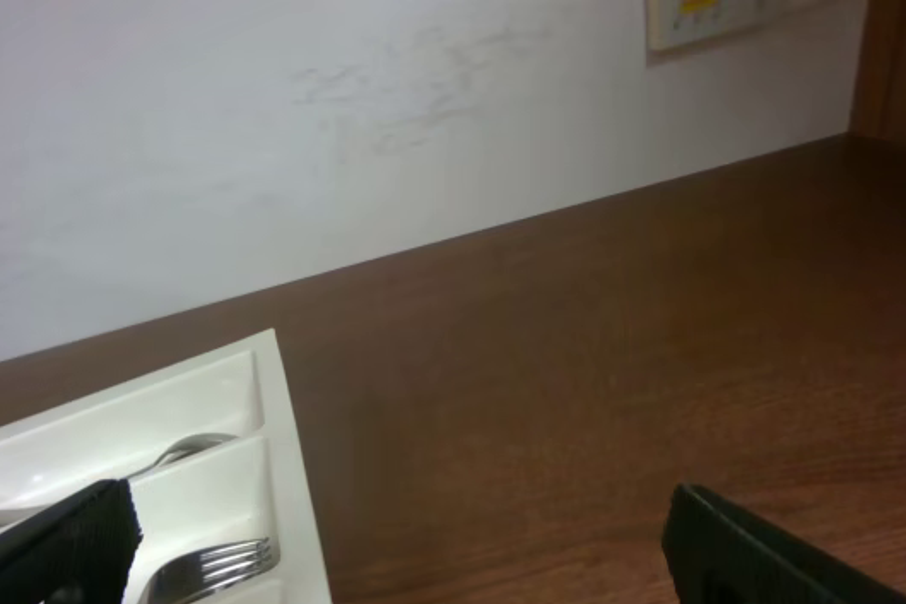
how much do i slide the jaws over and up or down so they're lined up on the fork at (216, 567)
I need it in centimeters. A rough figure will do.
Answer:
Left by 10 centimeters and down by 18 centimeters.
What's the along-axis gap between the gripper tips and the fork at (216, 567)? I need it in centimeters. A rough figure will do.
Answer:
Around 14 centimeters.
